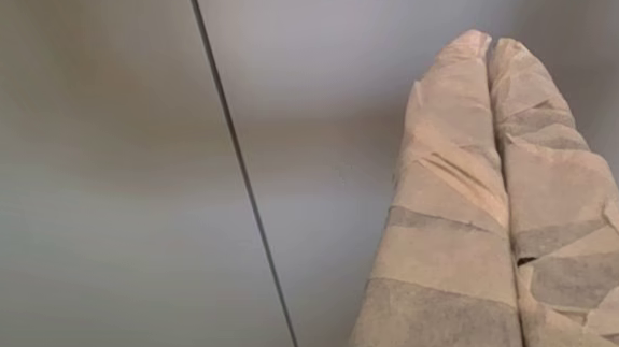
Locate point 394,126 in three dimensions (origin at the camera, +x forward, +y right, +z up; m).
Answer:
(0.591, 0.073, 0.040)

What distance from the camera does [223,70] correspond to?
521 mm

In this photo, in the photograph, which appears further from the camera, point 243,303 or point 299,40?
point 243,303

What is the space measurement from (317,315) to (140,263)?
0.222m

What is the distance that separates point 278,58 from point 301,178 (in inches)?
5.59

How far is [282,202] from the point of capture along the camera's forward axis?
25.63 inches

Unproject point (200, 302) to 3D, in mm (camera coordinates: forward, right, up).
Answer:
(759, -106, -130)

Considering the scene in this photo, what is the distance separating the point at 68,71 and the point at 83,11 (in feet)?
0.175

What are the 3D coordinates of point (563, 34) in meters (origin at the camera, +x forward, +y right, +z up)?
(0.529, 0.203, 0.110)

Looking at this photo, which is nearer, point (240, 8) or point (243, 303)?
point (240, 8)

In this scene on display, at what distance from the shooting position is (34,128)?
1.778 ft

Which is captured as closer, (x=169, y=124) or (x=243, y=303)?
(x=169, y=124)

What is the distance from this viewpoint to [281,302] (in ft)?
2.579

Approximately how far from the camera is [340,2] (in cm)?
48.4

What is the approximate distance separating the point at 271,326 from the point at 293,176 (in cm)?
26.3

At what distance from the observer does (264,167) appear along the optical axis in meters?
0.610

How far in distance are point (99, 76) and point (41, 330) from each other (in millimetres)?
346

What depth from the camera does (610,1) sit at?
20.00 inches

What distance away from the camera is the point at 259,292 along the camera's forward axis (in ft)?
2.502

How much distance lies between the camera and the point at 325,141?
0.594 meters

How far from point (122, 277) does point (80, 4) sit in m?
0.315
